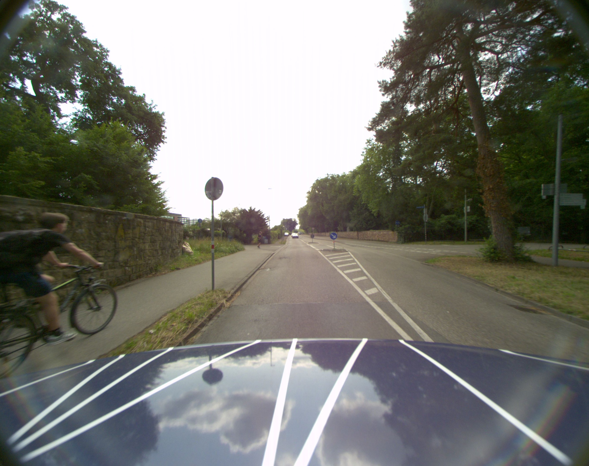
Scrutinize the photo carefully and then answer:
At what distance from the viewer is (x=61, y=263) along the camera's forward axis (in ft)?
8.13

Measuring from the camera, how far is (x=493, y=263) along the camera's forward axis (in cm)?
1012

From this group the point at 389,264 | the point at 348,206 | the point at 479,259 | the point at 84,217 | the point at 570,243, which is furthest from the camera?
the point at 348,206

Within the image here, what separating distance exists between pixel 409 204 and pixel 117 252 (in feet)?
95.7

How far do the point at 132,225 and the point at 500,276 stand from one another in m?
12.5

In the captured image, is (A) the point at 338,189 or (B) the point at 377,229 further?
(A) the point at 338,189

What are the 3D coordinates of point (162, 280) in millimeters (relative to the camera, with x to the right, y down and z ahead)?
(-4458, 1492, 6907)

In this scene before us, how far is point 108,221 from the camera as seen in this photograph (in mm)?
5228

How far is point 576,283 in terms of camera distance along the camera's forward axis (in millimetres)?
6589

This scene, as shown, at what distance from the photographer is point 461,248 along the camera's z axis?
18.7m

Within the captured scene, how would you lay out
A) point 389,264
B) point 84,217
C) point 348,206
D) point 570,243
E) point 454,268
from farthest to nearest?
point 348,206
point 570,243
point 389,264
point 454,268
point 84,217

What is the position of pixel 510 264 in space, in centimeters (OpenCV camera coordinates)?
(1003, 134, 967)

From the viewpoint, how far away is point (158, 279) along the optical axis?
6946mm

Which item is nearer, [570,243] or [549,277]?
[549,277]

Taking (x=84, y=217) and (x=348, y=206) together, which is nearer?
(x=84, y=217)

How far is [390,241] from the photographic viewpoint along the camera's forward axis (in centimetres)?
2844

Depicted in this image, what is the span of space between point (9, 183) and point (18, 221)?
8.95 m

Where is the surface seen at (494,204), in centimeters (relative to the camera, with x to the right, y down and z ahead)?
(975, -150, 1014)

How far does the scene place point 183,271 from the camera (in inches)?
330

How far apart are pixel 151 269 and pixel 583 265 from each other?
19.4m

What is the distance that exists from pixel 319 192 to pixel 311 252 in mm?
61275

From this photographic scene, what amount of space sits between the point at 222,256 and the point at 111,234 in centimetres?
764

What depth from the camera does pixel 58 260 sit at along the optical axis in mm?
2482
